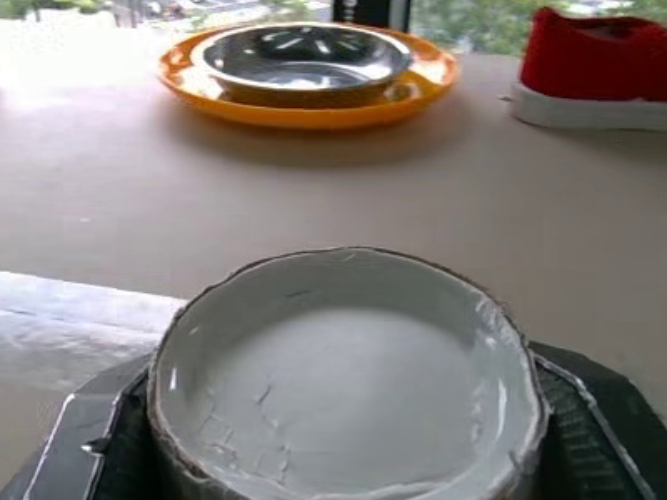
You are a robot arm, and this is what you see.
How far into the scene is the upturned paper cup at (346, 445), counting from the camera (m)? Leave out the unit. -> 0.077
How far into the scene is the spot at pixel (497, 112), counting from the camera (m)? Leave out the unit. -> 0.431
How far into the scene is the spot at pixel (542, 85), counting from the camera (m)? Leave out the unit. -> 0.433
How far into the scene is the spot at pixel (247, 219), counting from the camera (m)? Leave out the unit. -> 0.302
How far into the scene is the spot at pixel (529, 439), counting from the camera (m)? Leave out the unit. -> 0.075
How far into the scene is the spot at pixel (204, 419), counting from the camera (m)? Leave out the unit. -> 0.078
